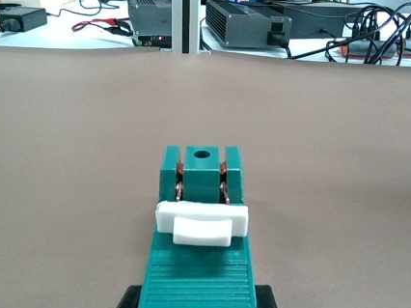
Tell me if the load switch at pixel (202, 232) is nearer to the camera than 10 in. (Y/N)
Y

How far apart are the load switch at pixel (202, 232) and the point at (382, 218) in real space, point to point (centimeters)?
about 13.9 cm

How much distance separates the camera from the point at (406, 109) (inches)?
about 16.0 in

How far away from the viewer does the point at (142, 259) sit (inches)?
about 7.5 in

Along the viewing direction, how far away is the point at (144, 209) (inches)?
about 9.0 in

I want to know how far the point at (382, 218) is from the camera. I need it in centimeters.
about 22.7 cm

